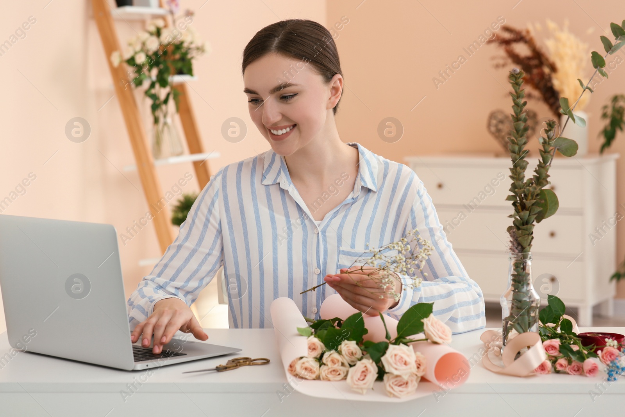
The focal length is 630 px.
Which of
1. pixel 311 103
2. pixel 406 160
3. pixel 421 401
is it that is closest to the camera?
pixel 421 401

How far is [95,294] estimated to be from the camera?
1050mm

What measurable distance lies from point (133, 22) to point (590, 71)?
9.31ft

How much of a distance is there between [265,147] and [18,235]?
130 inches

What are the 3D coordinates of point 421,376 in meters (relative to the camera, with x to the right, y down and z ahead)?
(0.17, 0.27, 1.01)

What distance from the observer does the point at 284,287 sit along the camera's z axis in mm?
1662

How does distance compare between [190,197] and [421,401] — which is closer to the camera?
[421,401]

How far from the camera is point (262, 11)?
4301 mm

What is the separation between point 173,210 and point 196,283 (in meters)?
2.15

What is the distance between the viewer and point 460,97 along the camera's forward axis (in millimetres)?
4297

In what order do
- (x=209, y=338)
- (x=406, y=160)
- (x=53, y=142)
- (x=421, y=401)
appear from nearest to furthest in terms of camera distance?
1. (x=421, y=401)
2. (x=209, y=338)
3. (x=53, y=142)
4. (x=406, y=160)

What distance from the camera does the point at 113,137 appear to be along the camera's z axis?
3.65m

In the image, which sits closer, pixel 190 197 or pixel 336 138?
pixel 336 138

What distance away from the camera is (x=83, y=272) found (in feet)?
3.46

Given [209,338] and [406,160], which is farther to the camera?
[406,160]

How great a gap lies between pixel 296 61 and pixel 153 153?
2.25m

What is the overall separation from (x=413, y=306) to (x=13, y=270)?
73 cm

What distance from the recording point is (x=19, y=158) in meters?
2.86

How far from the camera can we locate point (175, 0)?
3.58 m

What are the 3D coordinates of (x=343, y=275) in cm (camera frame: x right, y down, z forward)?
(6, 12, 114)

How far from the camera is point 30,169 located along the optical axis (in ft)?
9.67

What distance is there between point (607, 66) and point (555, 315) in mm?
3103

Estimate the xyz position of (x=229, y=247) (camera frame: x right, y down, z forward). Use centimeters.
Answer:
(-22, 10, 170)
